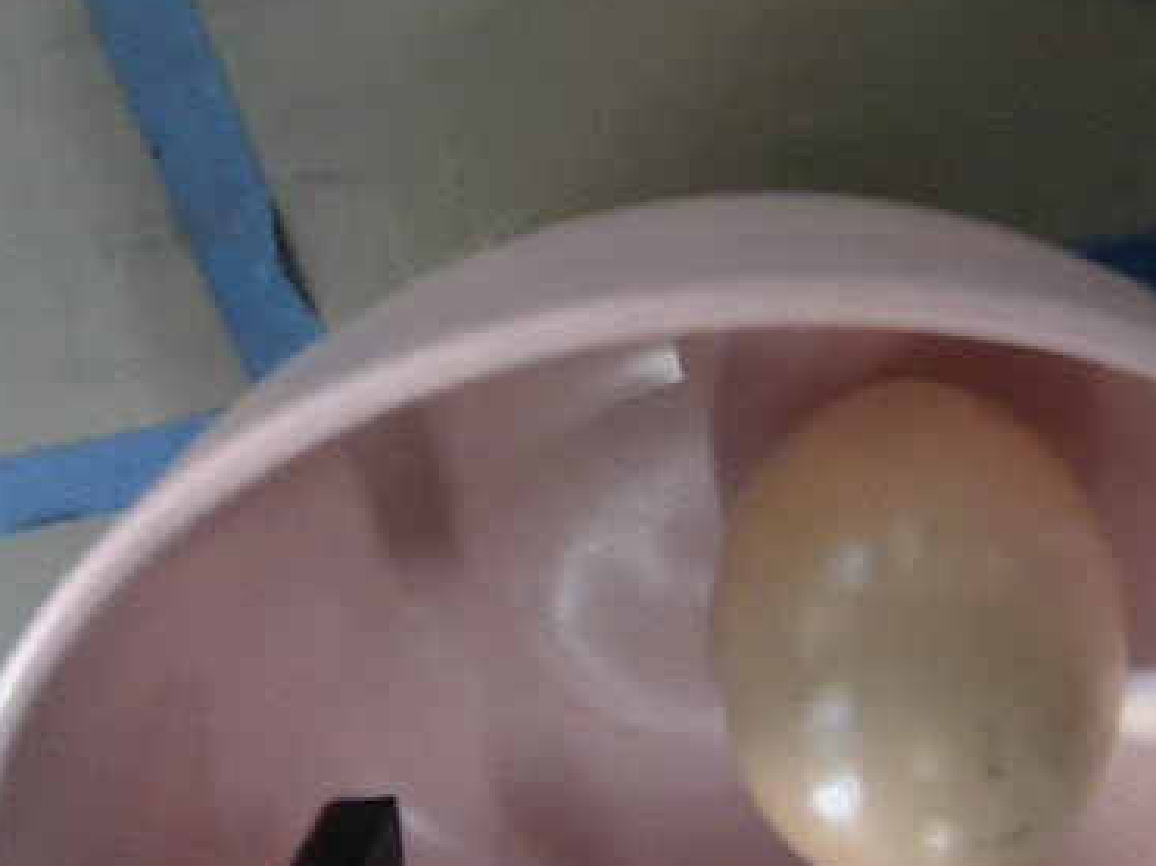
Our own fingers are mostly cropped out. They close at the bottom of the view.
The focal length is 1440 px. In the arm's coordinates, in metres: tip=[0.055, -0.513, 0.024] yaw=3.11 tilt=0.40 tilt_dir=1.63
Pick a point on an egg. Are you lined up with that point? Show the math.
Egg: pixel (917, 596)
Spot straight below the gripper: (833, 830)
Gap right in the image: about 0.006 m
Gap up in the image: about 0.038 m
Image right, in the arm's axes = (cos(yaw), sin(yaw)) = (cos(3.11), sin(3.11)) = (-1.000, 0.032)
Image up, in the arm's axes = (-sin(yaw), cos(yaw)) = (-0.032, -1.000)
Move = gap right * image right + gap up * image up = 0.006 * (-1.000, 0.032) + 0.038 * (-0.032, -1.000) = (-0.007, -0.038) m
New position = tip + move = (0.055, -0.513) + (-0.007, -0.038) = (0.048, -0.551) m
Distance to move = sqrt((-0.007)^2 + (-0.038)^2) = 0.039 m
Lined up (within 0.02 m)? 0.039 >= 0.02, so no
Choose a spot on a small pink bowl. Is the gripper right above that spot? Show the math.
Small pink bowl: pixel (419, 580)
Spot straight below the gripper: (833, 830)
Gap right in the image: about -0.045 m
Gap up in the image: about 0.029 m
Image right, in the arm's axes = (cos(yaw), sin(yaw)) = (cos(3.11), sin(3.11)) = (-1.000, 0.032)
Image up, in the arm's axes = (-sin(yaw), cos(yaw)) = (-0.032, -1.000)
Move = gap right * image right + gap up * image up = -0.045 * (-1.000, 0.032) + 0.029 * (-0.032, -1.000) = (0.044, -0.030) m
New position = tip + move = (0.055, -0.513) + (0.044, -0.030) = (0.099, -0.543) m
Distance to move = sqrt(0.044^2 + (-0.030)^2) = 0.053 m
Lined up (within 0.02 m)? 0.053 >= 0.02, so no
